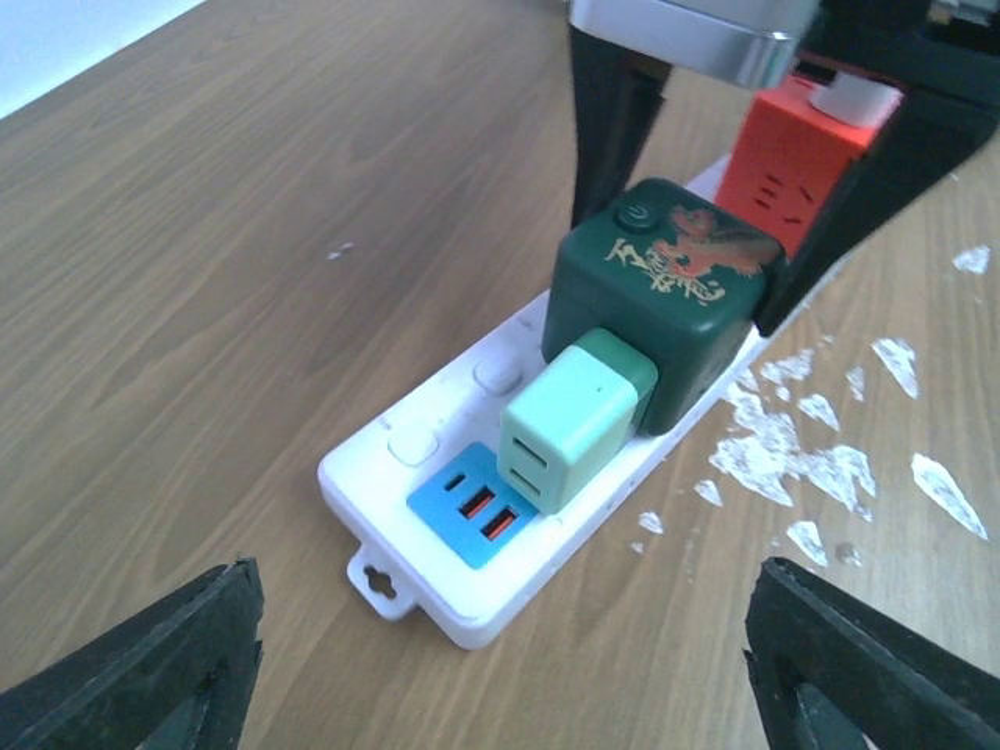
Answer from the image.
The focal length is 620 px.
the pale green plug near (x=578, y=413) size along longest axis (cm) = 5
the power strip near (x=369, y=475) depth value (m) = 0.20
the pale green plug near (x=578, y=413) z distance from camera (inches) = 7
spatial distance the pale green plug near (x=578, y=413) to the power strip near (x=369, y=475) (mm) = 72
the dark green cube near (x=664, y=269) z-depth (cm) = 18
